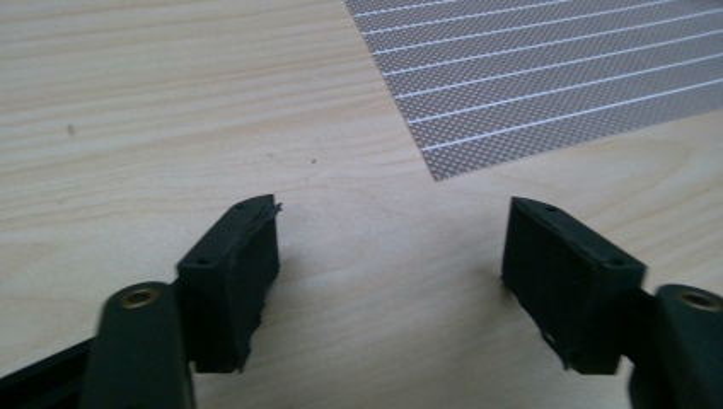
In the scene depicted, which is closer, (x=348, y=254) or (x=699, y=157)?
(x=348, y=254)

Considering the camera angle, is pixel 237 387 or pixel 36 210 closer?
pixel 237 387

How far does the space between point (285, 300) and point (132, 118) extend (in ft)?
0.289

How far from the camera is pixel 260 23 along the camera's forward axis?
0.521 feet

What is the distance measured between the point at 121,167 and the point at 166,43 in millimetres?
62

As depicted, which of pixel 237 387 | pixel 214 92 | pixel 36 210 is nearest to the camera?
pixel 237 387

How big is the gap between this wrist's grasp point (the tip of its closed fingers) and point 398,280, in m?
0.017

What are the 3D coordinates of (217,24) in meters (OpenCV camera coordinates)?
(-0.062, -0.077, 0.157)

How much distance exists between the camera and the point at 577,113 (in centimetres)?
13.8

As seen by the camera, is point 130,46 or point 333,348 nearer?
point 333,348

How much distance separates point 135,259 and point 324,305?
0.056 metres

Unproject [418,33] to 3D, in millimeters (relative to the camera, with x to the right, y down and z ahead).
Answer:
(24, -73, 158)

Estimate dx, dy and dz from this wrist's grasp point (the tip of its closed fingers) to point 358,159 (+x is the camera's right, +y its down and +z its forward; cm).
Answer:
(-1.0, -2.3, 1.1)

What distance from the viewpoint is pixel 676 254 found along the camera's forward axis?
0.111 metres

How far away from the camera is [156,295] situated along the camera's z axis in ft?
0.202

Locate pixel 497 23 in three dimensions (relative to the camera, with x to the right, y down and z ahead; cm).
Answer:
(6.0, -8.1, 16.3)

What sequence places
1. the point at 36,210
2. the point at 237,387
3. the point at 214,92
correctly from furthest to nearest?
the point at 214,92 → the point at 36,210 → the point at 237,387

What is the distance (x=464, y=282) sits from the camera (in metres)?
0.105

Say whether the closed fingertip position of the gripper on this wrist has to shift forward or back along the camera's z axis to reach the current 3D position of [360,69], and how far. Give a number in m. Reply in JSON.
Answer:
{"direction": "forward", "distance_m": 0.032}

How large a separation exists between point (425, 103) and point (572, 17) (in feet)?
0.298

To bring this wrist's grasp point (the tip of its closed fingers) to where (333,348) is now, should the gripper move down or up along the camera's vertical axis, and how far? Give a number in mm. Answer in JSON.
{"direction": "down", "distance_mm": 29}

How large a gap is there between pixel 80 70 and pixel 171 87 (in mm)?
38

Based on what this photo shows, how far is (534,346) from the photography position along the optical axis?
97 mm

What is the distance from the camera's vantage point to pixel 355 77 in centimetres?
14.4

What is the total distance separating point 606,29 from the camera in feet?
0.537

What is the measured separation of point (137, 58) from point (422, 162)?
0.119 meters

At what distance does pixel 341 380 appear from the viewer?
91 millimetres
